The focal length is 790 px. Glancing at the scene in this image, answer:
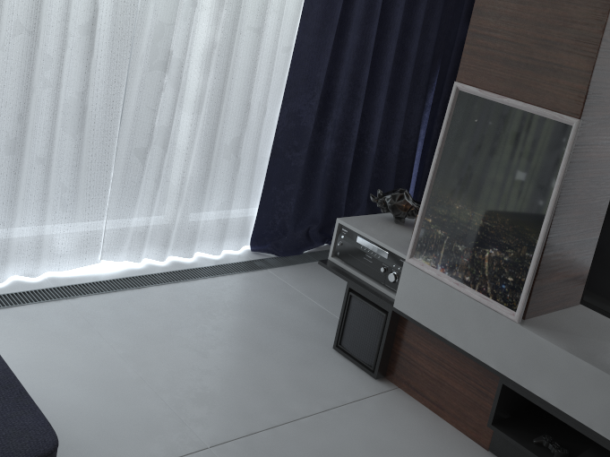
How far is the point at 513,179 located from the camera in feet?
8.89

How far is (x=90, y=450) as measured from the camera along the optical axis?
2458 mm

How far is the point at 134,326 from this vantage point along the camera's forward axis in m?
3.20

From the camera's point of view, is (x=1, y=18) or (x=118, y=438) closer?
(x=118, y=438)

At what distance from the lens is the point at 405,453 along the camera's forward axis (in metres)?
2.80

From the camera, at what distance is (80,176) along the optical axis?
3318 millimetres

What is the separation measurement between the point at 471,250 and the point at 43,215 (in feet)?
5.70

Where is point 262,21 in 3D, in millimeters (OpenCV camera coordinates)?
(-199, -968, 3617)

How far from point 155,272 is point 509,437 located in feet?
5.63

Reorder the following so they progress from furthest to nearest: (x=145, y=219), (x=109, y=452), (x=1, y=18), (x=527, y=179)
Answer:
(x=145, y=219) → (x=1, y=18) → (x=527, y=179) → (x=109, y=452)

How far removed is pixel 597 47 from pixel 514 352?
1028 millimetres

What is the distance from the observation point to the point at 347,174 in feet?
14.4

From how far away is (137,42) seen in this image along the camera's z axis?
3.26m

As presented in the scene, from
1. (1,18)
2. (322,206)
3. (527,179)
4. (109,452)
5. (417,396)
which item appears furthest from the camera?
(322,206)

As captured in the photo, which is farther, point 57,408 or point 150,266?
point 150,266

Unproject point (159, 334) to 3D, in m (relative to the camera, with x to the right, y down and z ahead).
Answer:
(-0.57, 0.41, 3.19)

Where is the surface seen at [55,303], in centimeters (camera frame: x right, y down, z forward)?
(-101, 30, 324)

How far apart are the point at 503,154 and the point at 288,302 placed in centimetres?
137

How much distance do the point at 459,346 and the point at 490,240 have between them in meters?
0.40

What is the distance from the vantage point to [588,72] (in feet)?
8.17

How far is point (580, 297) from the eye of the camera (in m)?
2.99

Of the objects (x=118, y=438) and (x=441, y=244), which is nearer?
(x=118, y=438)

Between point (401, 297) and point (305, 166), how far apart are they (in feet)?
4.56
